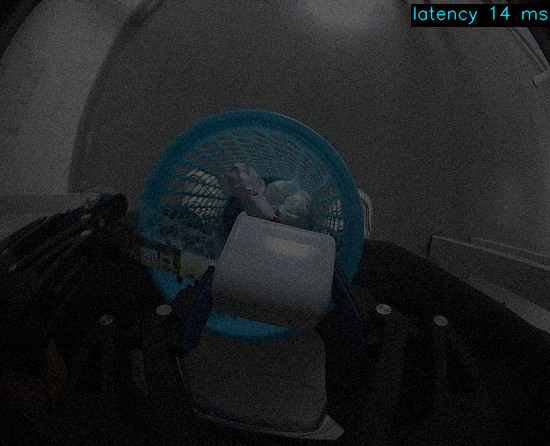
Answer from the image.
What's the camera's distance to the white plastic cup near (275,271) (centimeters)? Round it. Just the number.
10

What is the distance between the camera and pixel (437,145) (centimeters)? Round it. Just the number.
40

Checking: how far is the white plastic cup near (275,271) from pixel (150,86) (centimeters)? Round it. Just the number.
71

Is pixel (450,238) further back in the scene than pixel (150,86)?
no

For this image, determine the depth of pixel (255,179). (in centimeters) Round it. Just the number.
33

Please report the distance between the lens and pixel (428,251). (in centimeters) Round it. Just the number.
41

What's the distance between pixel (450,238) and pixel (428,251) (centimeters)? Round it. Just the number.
8

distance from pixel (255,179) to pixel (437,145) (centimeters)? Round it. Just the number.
47

